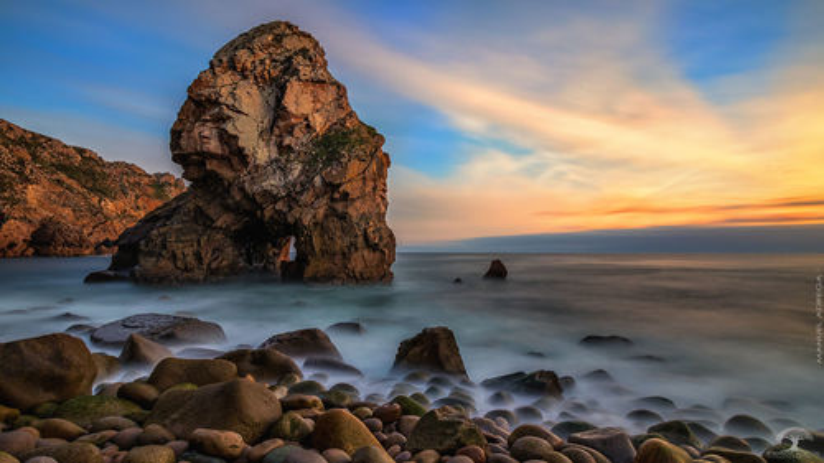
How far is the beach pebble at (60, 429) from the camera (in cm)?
299.0
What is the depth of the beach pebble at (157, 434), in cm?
285.0
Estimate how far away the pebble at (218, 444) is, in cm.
266.1
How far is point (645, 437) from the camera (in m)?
3.867
